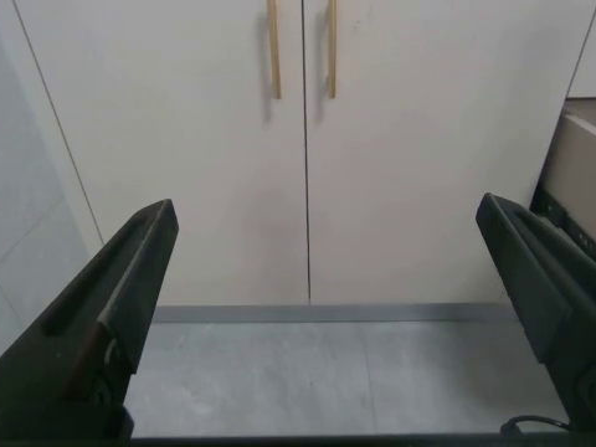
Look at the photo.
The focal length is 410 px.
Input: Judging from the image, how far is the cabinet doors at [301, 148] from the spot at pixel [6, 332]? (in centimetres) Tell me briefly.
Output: roughly 51.8cm
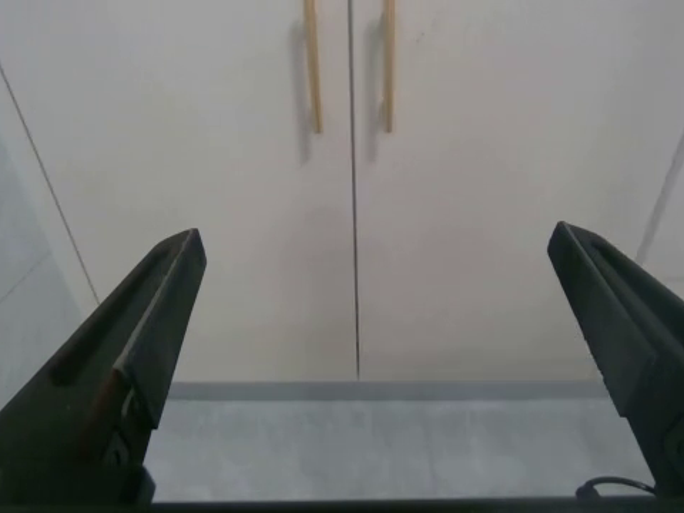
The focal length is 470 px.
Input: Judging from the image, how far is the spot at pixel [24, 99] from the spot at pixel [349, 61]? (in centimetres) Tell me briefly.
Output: roughly 37.7cm
